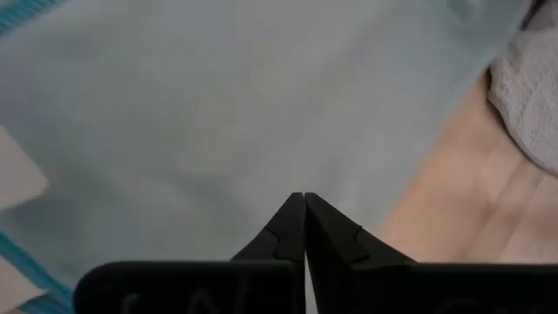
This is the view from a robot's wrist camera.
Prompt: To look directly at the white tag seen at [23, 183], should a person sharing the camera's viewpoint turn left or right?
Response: left

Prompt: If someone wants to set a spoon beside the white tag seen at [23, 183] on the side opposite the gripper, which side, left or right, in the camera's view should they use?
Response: left

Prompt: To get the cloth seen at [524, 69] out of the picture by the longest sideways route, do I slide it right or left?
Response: left

